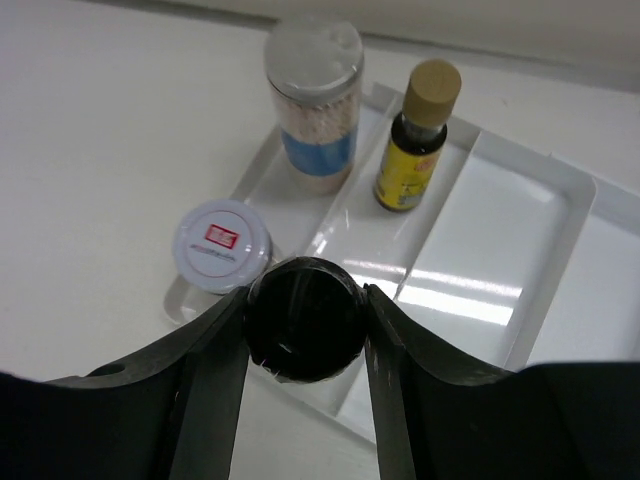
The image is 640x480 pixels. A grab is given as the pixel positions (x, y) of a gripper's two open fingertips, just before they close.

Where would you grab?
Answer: [[382, 109], [461, 134]]

